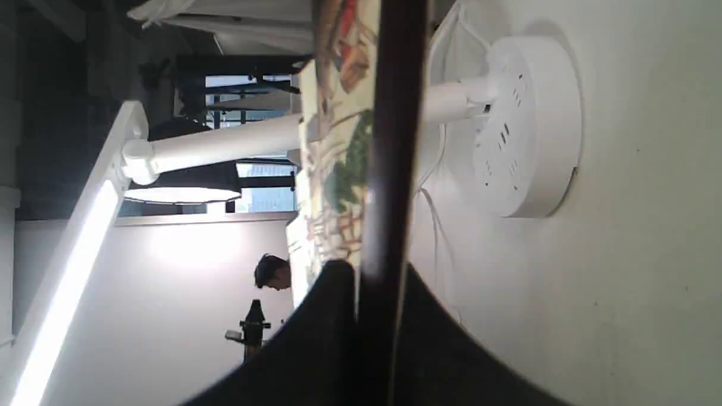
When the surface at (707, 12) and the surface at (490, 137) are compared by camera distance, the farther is the surface at (490, 137).
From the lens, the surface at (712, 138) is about 25.4cm away.
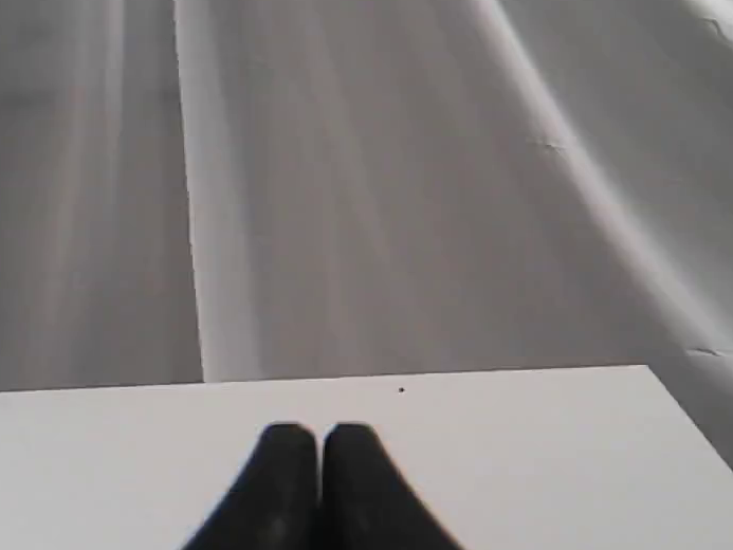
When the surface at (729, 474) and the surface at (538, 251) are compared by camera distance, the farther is the surface at (538, 251).
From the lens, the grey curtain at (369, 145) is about 140.7cm away.
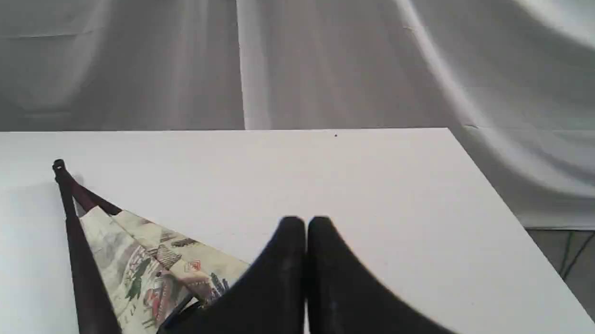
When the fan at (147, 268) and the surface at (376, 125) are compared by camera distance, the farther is the surface at (376, 125).
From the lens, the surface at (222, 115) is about 147.4cm away.
